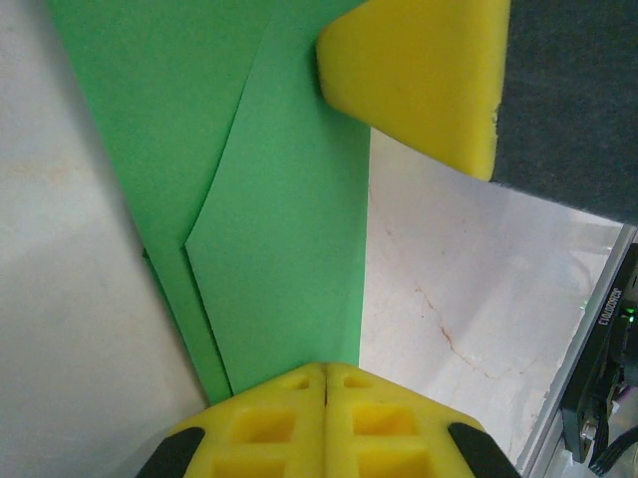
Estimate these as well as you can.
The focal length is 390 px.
Operator: The table at pixel <478, 299> vs the green paper plane at pixel <279, 229>: is the first one nearer the camera? (yes/no)
Robot: No.
Operator: Out of point <176, 401> and point <25, 20>, which one is the farther away?
Robot: point <176, 401>
Operator: What's the depth of point <76, 360> in this frame? (Unit: inches) Leave out the unit.
Robot: 2.4
